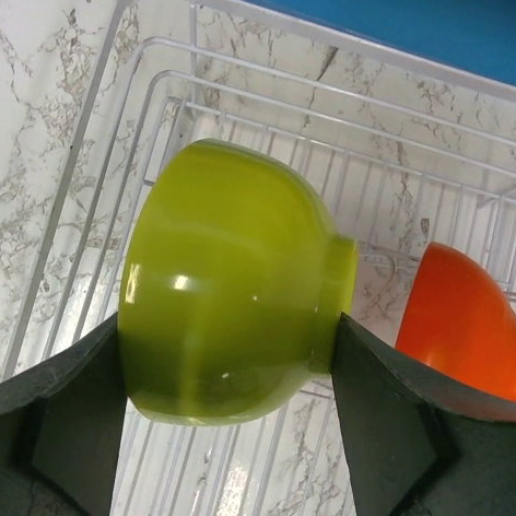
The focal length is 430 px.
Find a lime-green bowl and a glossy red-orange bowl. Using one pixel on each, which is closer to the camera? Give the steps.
Lime-green bowl: pixel (241, 270), depth ~ 12.1 cm
Glossy red-orange bowl: pixel (461, 328), depth ~ 19.6 cm
Compare the depths: 12.1 < 19.6
Answer: lime-green bowl
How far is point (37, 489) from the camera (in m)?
0.072
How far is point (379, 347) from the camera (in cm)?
10.7
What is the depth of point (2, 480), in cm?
6.2
